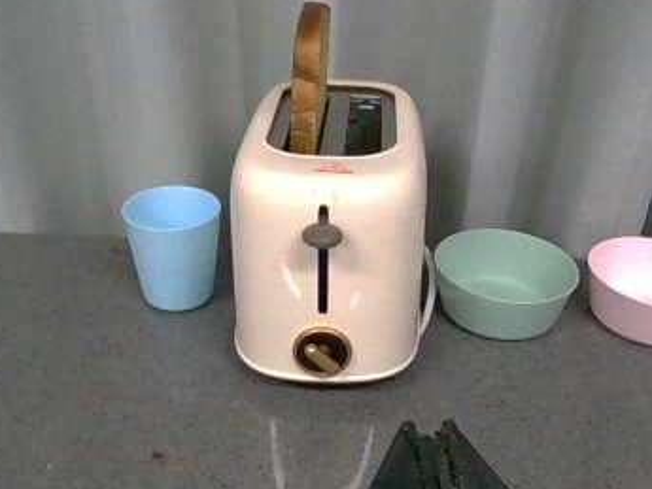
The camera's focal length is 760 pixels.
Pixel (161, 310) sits 64 centimeters from the camera.
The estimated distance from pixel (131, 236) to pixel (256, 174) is 18 centimeters.
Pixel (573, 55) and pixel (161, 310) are 41 centimeters apart.
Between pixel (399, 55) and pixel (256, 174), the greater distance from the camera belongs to pixel (399, 55).
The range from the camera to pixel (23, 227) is 76 centimeters.
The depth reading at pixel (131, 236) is 60 centimeters.
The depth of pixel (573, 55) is 65 centimeters.
